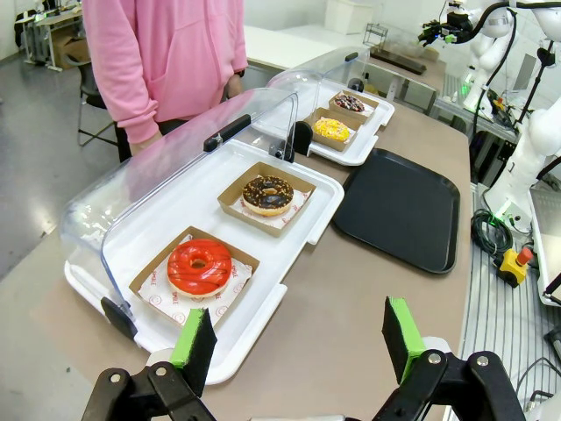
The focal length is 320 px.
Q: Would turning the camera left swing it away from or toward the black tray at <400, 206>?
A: away from
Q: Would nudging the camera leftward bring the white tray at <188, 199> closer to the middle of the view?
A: yes
